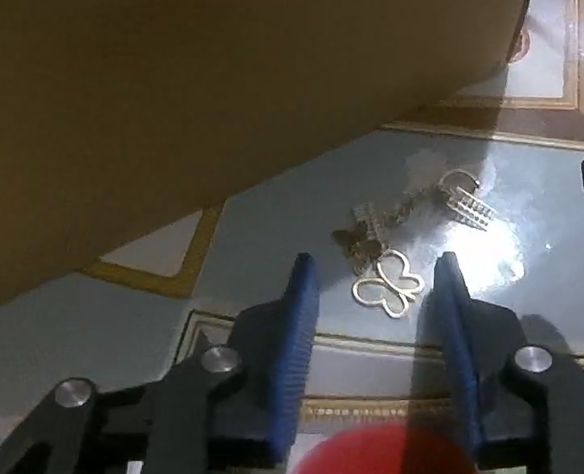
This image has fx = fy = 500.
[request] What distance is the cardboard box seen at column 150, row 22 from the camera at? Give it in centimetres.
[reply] 9.1 cm
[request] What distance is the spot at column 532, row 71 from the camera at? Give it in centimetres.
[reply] 16.8 cm
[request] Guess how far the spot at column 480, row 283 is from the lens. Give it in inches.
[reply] 5.1 in
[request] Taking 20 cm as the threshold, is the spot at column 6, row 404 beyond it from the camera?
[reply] no
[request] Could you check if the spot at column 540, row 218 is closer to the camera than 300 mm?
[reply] yes
